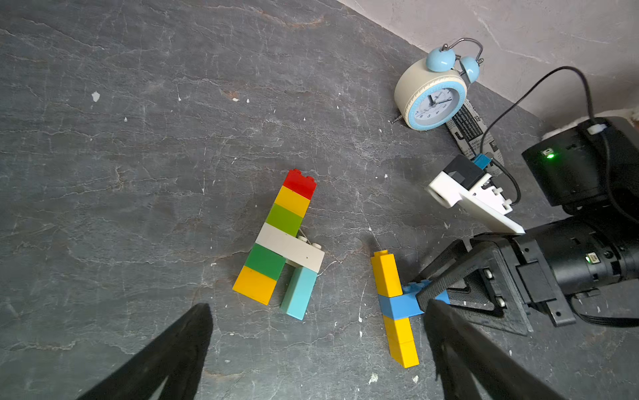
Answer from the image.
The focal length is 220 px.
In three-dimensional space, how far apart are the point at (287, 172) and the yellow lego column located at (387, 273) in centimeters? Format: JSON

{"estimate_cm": 15.3}

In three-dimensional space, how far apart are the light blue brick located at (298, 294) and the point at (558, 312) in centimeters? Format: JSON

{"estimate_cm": 20.1}

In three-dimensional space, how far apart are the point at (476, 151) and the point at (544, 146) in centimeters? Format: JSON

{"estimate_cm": 14.9}

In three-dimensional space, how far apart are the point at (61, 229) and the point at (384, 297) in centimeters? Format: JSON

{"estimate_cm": 29.5}

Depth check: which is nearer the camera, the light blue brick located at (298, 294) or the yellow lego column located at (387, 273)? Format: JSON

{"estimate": "light blue brick"}

